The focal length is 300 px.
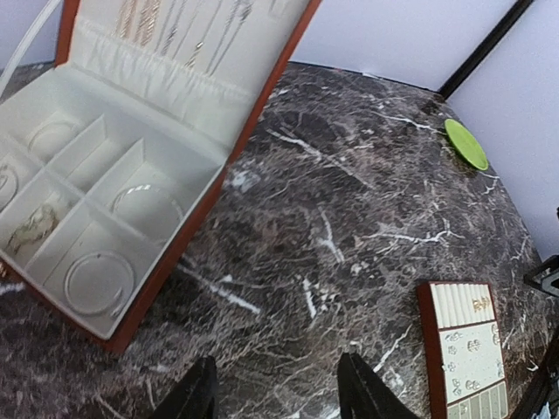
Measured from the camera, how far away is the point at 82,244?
0.222 m

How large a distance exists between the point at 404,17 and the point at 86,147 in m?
0.625

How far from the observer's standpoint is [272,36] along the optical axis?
7.62 inches

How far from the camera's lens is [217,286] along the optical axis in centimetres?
25.6

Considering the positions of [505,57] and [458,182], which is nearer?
[458,182]

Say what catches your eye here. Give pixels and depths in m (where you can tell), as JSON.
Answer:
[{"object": "chain", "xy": [35, 229]}, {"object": "box", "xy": [166, 262], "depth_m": 0.210}]

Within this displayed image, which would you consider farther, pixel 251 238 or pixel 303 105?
pixel 303 105

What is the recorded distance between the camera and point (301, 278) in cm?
29.0

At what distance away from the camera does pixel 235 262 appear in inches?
10.79

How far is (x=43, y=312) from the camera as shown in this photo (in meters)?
0.186

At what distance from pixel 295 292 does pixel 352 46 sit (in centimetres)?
51.3

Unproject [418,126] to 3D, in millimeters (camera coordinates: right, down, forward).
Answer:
(305, -175, 557)

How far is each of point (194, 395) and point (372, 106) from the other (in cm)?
55.7

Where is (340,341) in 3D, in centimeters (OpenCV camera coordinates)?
(6.6, 12.8, 26.9)

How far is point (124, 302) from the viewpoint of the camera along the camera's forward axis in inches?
8.42

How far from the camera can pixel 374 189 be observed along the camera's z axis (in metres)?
0.397

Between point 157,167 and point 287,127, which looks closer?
point 157,167

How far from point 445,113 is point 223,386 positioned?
78.6cm
